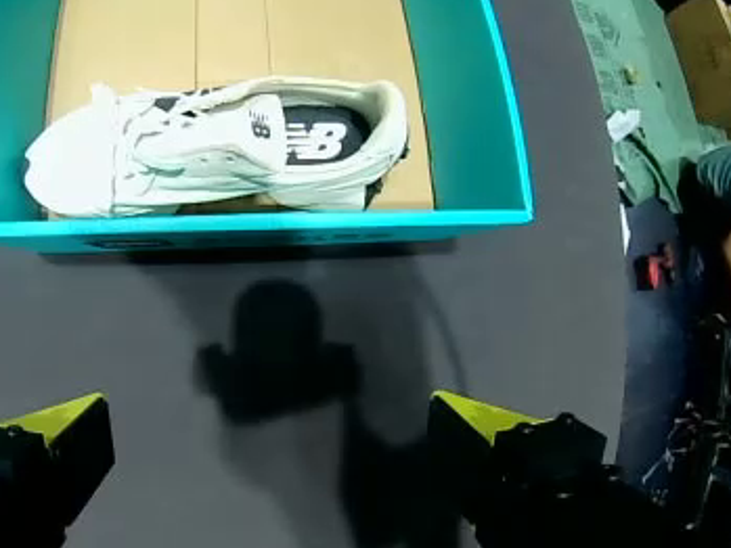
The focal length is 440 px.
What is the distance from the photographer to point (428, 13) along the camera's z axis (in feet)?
1.17

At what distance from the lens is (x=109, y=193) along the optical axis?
25.9 cm

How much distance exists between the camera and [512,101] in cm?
27.7

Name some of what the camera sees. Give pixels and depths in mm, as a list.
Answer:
- white sneaker (220, 143): 242 mm

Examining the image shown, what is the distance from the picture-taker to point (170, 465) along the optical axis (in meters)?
0.34

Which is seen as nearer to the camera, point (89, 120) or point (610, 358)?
point (89, 120)

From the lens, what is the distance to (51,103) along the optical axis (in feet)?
0.99

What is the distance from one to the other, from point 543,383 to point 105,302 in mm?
437

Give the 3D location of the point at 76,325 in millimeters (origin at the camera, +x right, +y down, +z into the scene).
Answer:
(-239, 48, 314)

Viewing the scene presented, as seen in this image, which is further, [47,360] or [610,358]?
[610,358]

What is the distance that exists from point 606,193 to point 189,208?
18.35 inches

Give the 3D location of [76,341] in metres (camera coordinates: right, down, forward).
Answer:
(-0.239, 0.062, 0.314)

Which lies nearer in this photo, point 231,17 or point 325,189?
point 325,189

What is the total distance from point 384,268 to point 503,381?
0.17 metres

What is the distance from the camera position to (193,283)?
0.34 meters

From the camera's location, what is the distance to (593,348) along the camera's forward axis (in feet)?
1.54

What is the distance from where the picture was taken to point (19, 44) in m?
0.23

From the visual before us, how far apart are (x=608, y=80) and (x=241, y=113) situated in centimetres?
179.4
